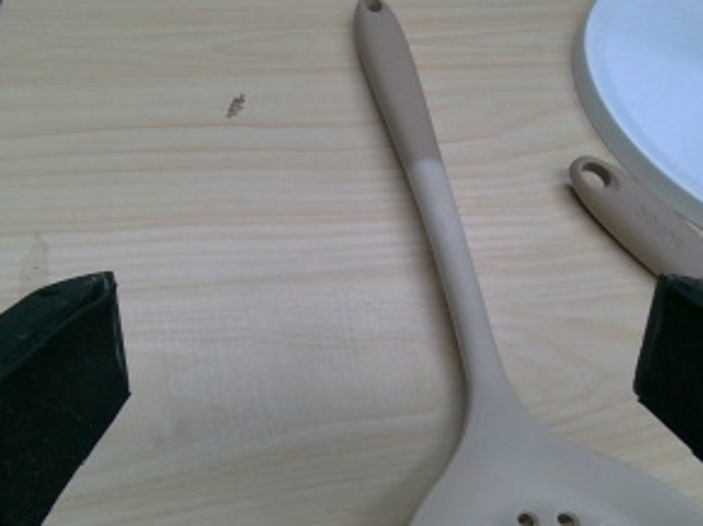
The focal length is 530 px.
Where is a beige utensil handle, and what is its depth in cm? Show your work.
Location: (641, 224)
Opposite edges: (636, 258), (678, 214)
Size in pixels = √((678 − 636)² + (258 − 214)²) = 61 px
Real size ≈ 2.4 cm
Distance from the camera = focal length × real size ÷ size in pixels = 530 × 2.4 ÷ 61 = 20.9 cm
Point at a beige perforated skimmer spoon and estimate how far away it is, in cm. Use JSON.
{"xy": [539, 512], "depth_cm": 17.1}
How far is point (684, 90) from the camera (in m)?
0.268
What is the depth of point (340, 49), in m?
0.268
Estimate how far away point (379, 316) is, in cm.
20.5
